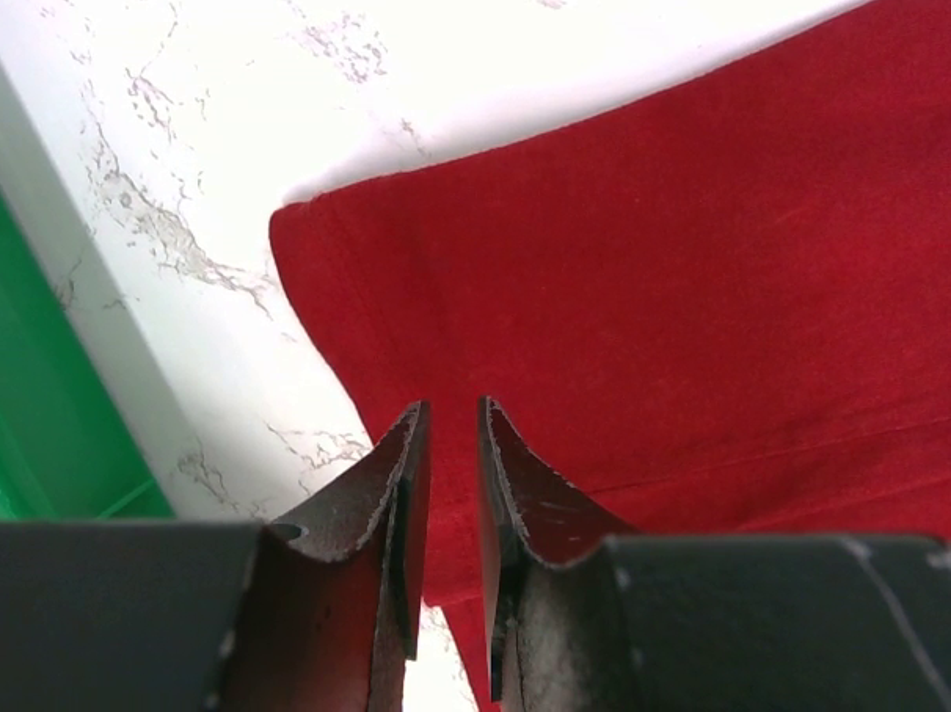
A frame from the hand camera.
Q: If the robot turns its camera a little to the left, does the crimson cloth located at (691, 281) move toward the middle of the view?
A: no
Q: Which way should the wrist camera pan, right or left, to push the green plastic crate located at (38, 441) out of the image soonest?
A: right
Q: Which side, left or right, should the arm veer to avoid clipping the green plastic crate located at (38, 441)?
A: right
